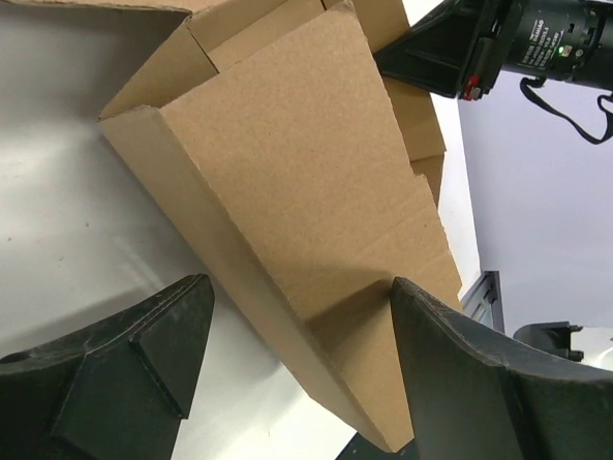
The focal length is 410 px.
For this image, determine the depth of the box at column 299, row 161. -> 12.4 cm
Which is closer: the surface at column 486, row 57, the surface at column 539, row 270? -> the surface at column 486, row 57
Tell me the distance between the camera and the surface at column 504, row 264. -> 70.2 cm
